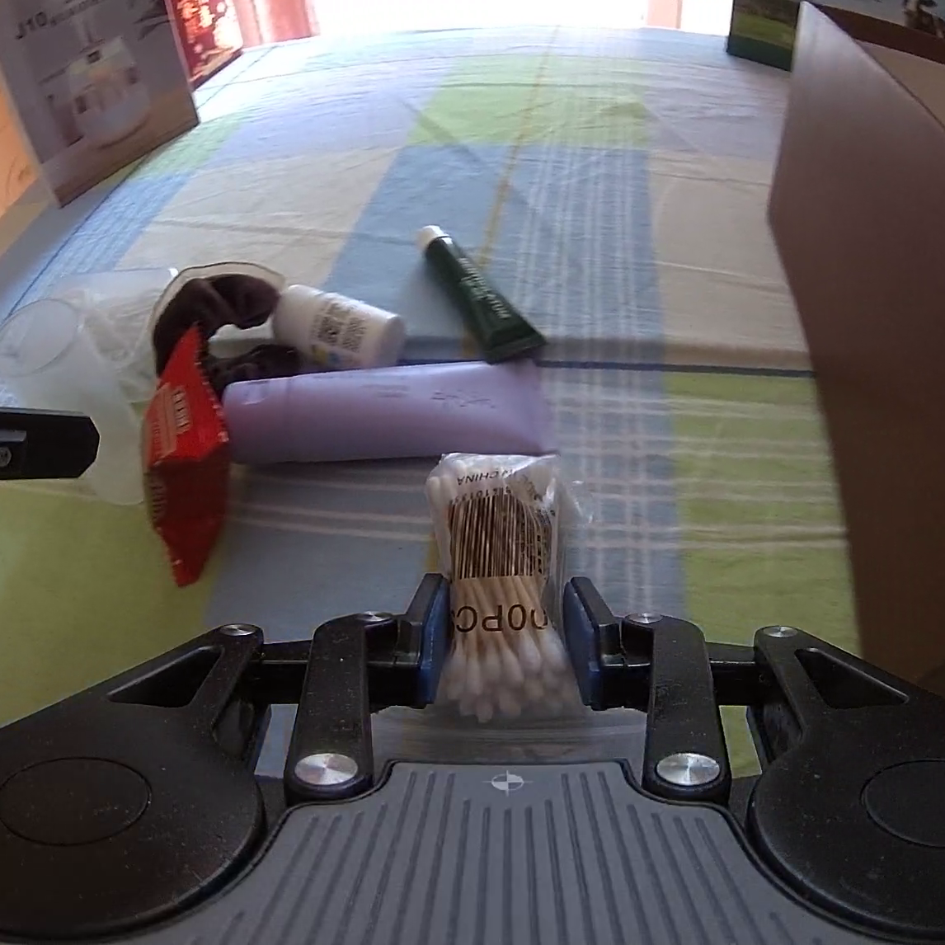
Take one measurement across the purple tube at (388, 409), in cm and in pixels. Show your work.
Real size ~ 3.0 cm
Edges: (387, 368), (390, 457)
Size in pixels = sqrt((390 - 387)**2 + (457 - 368)**2) = 89 px
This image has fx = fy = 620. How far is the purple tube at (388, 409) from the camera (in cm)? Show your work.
Distance from the camera = focal length * real size / size in pixels = 620 * 3.0 / 89 = 20.9 cm
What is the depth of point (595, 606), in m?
0.111
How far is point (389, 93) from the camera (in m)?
0.382
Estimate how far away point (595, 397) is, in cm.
21.2
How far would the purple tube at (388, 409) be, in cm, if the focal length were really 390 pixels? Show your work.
Distance from the camera = focal length * real size / size in pixels = 390 * 3.0 / 89 = 13.1 cm
